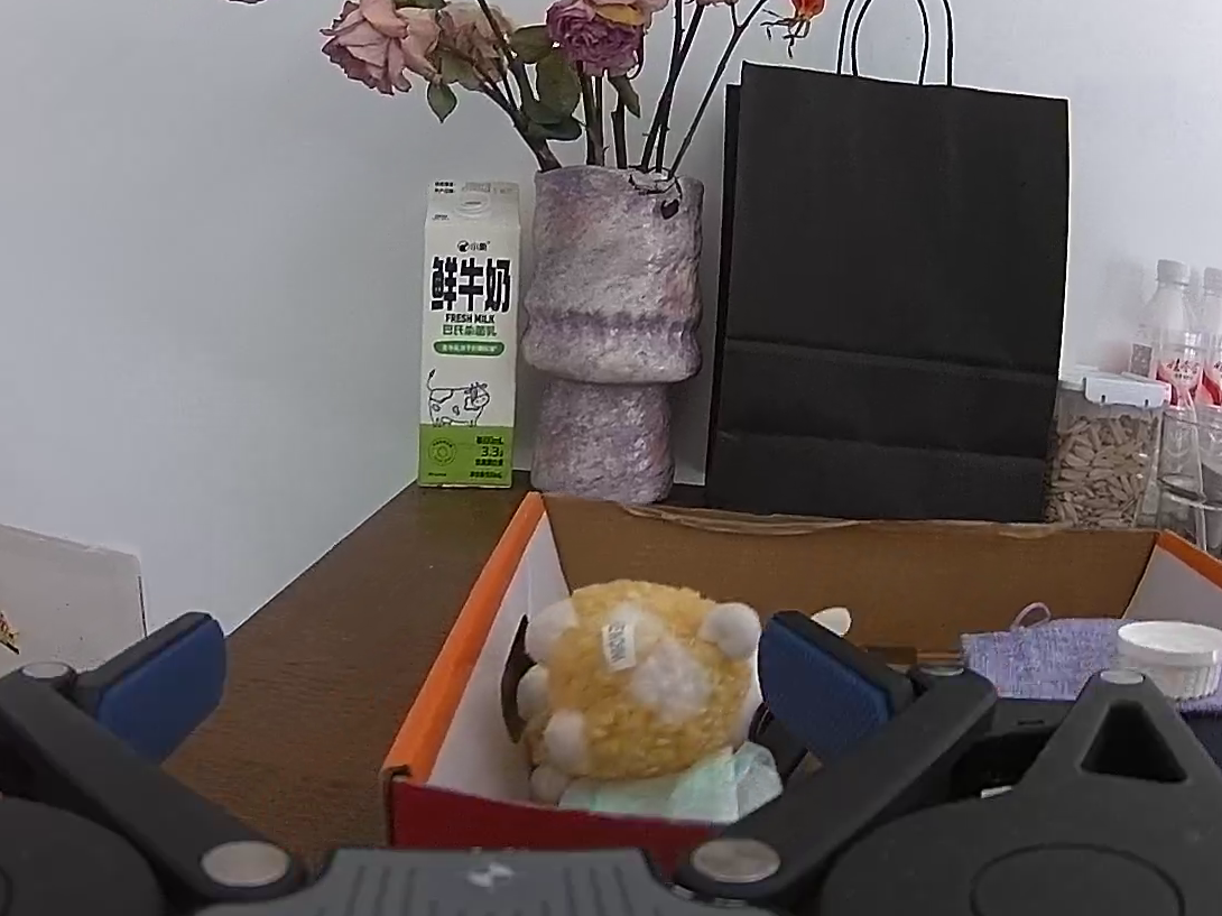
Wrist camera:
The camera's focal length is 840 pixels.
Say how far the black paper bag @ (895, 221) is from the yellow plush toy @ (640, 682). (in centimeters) 46.4
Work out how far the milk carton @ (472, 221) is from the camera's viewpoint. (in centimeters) 61.5
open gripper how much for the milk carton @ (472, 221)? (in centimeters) 6.9
